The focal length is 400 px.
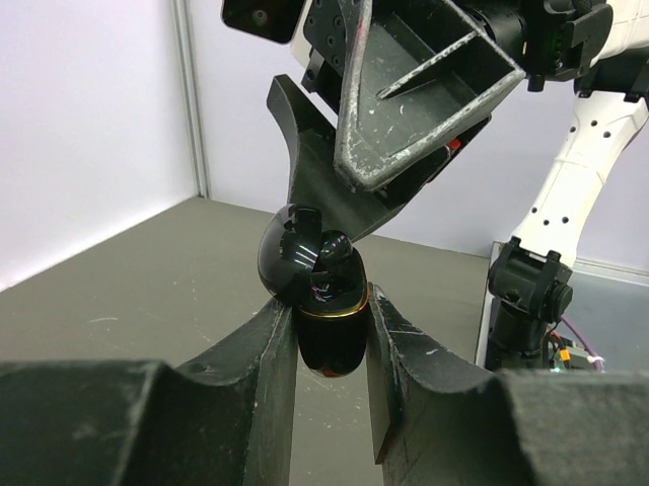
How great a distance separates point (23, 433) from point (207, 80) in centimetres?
99.7

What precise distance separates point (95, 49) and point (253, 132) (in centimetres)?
33.5

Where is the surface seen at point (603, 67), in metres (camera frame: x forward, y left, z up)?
(0.423, -0.296, 0.191)

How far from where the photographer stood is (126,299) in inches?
24.13

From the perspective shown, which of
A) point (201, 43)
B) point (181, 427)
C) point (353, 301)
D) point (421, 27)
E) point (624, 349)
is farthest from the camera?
point (201, 43)

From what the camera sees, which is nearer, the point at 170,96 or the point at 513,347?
the point at 513,347

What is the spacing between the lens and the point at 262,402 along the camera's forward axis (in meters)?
0.07

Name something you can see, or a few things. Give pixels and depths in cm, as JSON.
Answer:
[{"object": "small dark rounded earbud", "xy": [336, 250], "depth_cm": 12.9}, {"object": "charging case", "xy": [332, 329], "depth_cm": 12.2}]

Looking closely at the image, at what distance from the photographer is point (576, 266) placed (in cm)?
72.4

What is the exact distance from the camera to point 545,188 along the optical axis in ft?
1.51

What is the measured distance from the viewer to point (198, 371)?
71mm

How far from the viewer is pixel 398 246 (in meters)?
0.79

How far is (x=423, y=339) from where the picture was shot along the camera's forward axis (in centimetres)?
9.4

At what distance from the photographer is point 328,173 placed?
18.5 centimetres

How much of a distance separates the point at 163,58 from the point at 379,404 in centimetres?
96.1

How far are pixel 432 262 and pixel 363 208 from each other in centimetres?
58.2

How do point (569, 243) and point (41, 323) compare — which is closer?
point (569, 243)

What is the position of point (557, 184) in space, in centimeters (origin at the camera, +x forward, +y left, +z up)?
(44.8, -26.0, 6.7)
